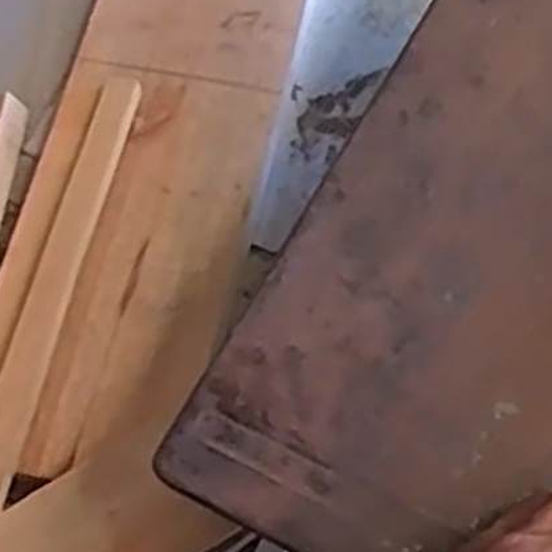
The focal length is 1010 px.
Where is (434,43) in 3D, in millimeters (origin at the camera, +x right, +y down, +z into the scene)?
(80, -116, 509)

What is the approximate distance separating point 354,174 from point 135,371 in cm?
25.0

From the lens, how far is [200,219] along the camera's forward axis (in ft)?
2.345

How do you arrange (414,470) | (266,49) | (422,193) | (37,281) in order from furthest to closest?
(266,49), (37,281), (422,193), (414,470)

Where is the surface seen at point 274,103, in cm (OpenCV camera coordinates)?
(0.0, -12.5, 75.6)

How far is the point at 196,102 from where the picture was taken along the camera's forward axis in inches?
29.65

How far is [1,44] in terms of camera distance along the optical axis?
838mm

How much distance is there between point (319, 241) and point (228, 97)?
307mm

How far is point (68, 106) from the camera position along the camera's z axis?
768 mm

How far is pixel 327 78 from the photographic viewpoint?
0.781 m

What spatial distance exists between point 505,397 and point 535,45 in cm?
18.4

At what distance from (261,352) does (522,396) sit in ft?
0.388

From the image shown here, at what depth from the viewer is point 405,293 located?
0.459 m

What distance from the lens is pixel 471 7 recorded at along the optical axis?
514 mm

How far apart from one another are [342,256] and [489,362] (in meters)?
0.085

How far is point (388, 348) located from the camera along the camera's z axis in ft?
1.477

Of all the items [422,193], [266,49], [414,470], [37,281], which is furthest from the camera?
[266,49]

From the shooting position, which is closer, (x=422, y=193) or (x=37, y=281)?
(x=422, y=193)

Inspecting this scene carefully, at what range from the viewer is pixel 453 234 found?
0.468m

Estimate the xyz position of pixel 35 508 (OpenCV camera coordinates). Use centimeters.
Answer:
(-14.5, 14.1, 61.5)

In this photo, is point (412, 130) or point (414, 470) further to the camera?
point (412, 130)

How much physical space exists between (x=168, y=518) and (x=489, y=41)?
32.7cm

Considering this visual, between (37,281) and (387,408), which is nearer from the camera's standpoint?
(387,408)
